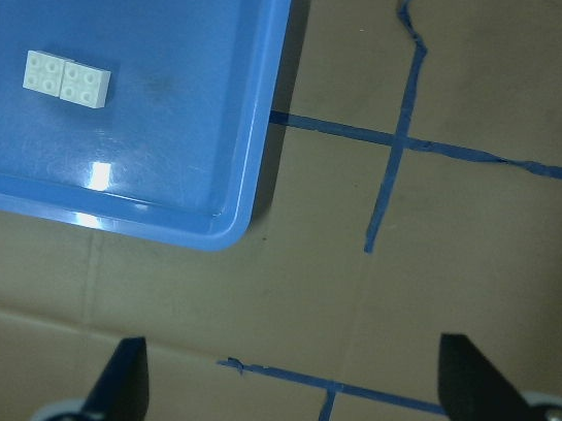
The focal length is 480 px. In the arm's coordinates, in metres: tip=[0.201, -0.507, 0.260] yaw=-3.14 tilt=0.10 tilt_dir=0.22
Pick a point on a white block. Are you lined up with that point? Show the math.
White block: pixel (84, 88)
Spot straight below the gripper: (298, 198)
Offset right in the image ≈ -0.180 m
Offset up in the image ≈ 0.099 m
Image right, in the arm's axes = (cos(yaw), sin(yaw)) = (cos(-3.14), sin(-3.14)) = (-1.000, -0.002)
Image up, in the arm's axes = (-sin(yaw), cos(yaw)) = (0.002, -1.000)
Move = offset right * image right + offset up * image up = -0.180 * (-1.000, -0.002) + 0.099 * (0.002, -1.000) = (0.180, -0.099) m
Target = tip + move = (0.201, -0.507) + (0.180, -0.099) = (0.381, -0.606) m
Length of the move = sqrt(0.180^2 + (-0.099)^2) = 0.205 m
Lined up (within 0.02 m)? 0.205 >= 0.02, so no
